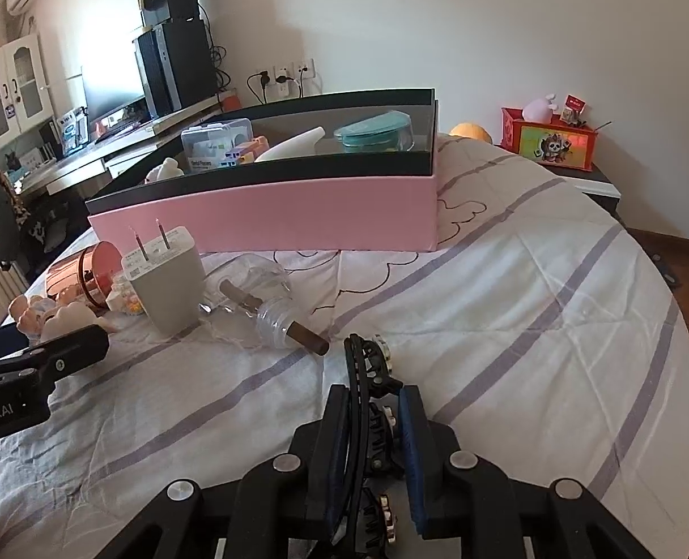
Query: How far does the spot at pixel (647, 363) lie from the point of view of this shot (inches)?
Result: 4.2 in or so.
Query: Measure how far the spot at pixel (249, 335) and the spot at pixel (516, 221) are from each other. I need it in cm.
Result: Around 17.4 cm, point to point.
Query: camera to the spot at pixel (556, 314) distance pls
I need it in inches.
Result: About 5.5 in.
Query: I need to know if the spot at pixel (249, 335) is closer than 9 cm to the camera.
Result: no
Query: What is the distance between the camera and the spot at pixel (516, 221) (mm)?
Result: Approximately 204 mm.
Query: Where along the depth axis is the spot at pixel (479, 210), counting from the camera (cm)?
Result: I'd say 22.2 cm.
